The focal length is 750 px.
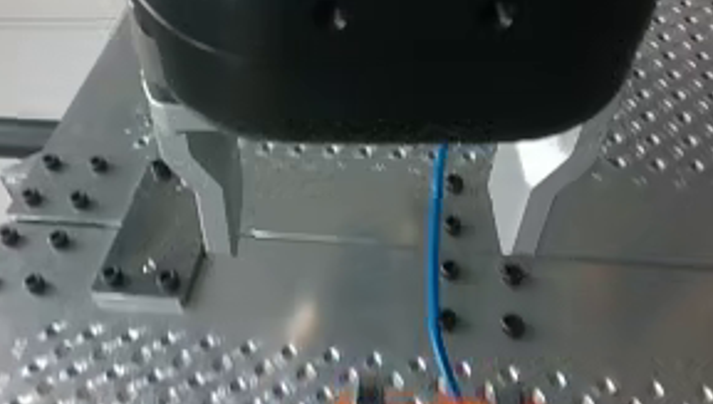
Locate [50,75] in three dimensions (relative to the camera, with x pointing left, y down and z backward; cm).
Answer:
(70.2, -29.0, -169.6)

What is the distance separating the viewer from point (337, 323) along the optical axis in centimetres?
36.1

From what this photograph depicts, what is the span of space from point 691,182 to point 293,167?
21.7cm

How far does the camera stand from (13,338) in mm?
365

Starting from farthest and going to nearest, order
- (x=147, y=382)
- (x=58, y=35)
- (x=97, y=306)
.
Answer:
(x=58, y=35) > (x=97, y=306) > (x=147, y=382)

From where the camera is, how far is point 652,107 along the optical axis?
45.7 centimetres

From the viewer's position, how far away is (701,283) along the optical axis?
14.47 inches

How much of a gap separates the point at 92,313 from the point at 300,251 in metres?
0.110

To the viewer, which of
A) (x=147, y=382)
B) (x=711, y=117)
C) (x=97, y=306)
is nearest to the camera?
(x=147, y=382)

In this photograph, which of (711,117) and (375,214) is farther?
(711,117)

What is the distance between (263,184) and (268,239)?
0.042m

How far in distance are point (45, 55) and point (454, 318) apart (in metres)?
1.646

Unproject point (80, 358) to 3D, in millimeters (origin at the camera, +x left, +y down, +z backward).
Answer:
(132, 75, -355)

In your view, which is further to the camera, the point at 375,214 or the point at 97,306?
the point at 375,214

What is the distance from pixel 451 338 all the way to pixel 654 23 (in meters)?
0.289

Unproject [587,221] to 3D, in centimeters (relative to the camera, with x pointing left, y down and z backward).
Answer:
(-12.0, 1.0, -39.8)

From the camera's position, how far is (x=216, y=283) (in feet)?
1.253

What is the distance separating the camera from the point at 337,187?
0.425 m

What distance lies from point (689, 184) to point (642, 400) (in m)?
0.138

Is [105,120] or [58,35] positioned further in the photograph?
[58,35]

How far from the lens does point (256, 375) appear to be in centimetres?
34.4

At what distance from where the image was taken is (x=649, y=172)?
42.0cm

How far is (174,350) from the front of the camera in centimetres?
35.5
